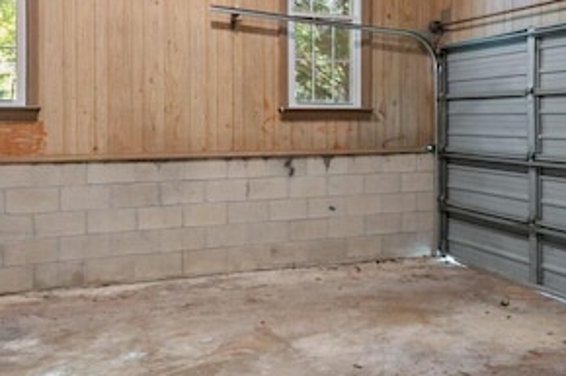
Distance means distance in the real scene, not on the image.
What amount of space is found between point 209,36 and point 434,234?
2.76 m

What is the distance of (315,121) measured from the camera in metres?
5.22

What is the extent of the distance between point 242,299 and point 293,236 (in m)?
0.98

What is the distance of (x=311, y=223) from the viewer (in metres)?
5.23

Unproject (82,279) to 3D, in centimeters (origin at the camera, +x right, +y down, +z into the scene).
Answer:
(-150, 67, 456)

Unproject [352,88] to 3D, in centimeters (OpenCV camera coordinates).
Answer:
(62, -91, 537)

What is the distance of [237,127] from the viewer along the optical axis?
4.95m

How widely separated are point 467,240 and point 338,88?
68.5 inches

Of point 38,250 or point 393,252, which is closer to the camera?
point 38,250

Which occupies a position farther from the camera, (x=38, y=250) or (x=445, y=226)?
(x=445, y=226)

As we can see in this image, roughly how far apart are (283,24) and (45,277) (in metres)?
2.74

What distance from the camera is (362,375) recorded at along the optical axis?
3.14 meters

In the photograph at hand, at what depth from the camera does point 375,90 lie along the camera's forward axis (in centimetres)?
542

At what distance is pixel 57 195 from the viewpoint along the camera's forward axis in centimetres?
440

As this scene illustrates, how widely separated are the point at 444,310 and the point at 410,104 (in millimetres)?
2125

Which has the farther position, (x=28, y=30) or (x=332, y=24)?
(x=332, y=24)

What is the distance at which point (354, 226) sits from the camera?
17.7ft

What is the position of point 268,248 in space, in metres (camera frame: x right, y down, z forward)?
(-0.13, 0.48, 5.11)

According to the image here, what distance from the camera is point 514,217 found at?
4.89 m

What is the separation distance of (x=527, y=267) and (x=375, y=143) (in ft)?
5.22

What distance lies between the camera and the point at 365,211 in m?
5.42
